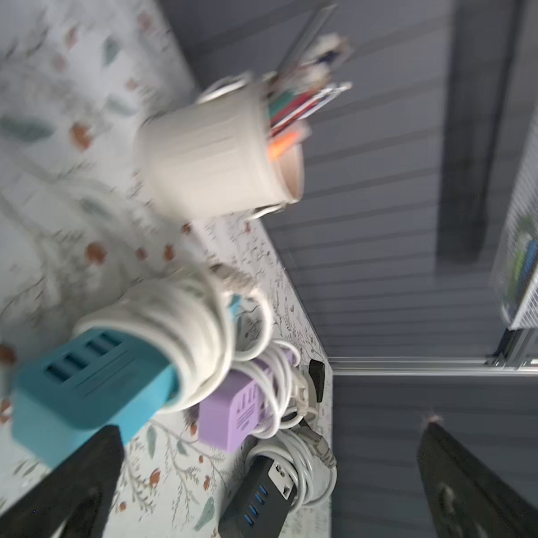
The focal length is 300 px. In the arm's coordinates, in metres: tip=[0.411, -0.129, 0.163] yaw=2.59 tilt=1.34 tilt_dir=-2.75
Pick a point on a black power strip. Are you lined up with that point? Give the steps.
Black power strip: at (256, 512)
Spot straight below the gripper: (52, 434)
Gap right in the picture: about 0.224 m
Gap up in the picture: about -0.071 m
Picture right, in the arm's axes = (cos(yaw), sin(yaw)) = (cos(2.59), sin(2.59)) = (-0.852, 0.524)
Picture up, in the arm's axes = (-sin(yaw), cos(yaw)) = (-0.524, -0.852)
Move = gap right * picture right + gap up * picture up = 0.224 * (-0.852, 0.524) + (-0.071) * (-0.524, -0.852) = (-0.154, 0.178) m
Target = tip + move = (0.411, -0.129) + (-0.154, 0.178) = (0.257, 0.049) m
Distance to move = sqrt((-0.154)^2 + 0.178^2) = 0.235 m
Lined up (within 0.02 m)? 0.235 >= 0.02, so no
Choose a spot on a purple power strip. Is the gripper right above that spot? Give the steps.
Purple power strip: at (231, 413)
Spot straight below the gripper: (52, 434)
Gap right in the picture: about 0.140 m
Gap up in the picture: about 0.009 m
Picture right, in the arm's axes = (cos(yaw), sin(yaw)) = (cos(2.59), sin(2.59)) = (-0.852, 0.524)
Picture up, in the arm's axes = (-sin(yaw), cos(yaw)) = (-0.524, -0.852)
Move = gap right * picture right + gap up * picture up = 0.140 * (-0.852, 0.524) + 0.009 * (-0.524, -0.852) = (-0.124, 0.066) m
Target = tip + move = (0.411, -0.129) + (-0.124, 0.066) = (0.287, -0.063) m
Distance to move = sqrt((-0.124)^2 + 0.066^2) = 0.140 m
Lined up (within 0.02 m)? 0.140 >= 0.02, so no
